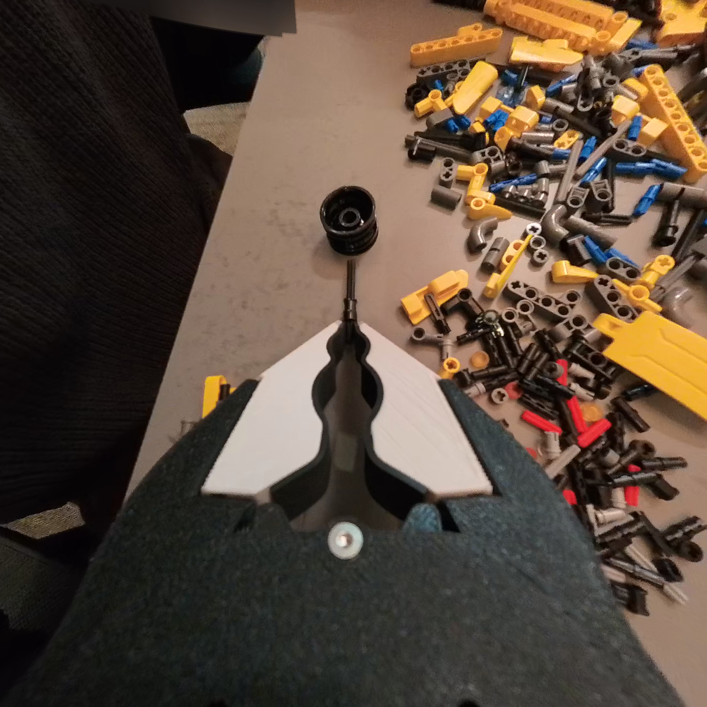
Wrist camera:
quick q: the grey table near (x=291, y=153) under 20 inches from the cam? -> yep
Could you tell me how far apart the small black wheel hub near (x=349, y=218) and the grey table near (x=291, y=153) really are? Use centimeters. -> 7.6 centimeters or so.
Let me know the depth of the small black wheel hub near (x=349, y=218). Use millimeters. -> The camera is 169 millimeters from the small black wheel hub near (x=349, y=218).
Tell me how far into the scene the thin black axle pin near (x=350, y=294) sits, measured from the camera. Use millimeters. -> Approximately 160 millimeters.
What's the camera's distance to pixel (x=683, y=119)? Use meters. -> It's roughly 0.151 meters from the lens.
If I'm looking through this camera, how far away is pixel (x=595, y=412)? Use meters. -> I'd say 0.131 meters.
